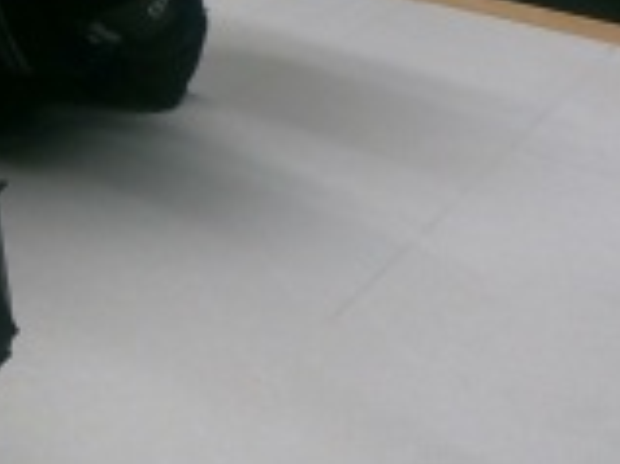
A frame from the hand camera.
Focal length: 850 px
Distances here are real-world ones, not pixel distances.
Prompt: dist the spot at (118, 442) to the spot at (177, 267)?
Response: 0.070 m

Prompt: How far is the spot at (118, 442) from where the picture was taken?
Response: 0.202 m

Prompt: What depth would a depth sensor at the camera report for the spot at (177, 267)?
Response: 0.260 m

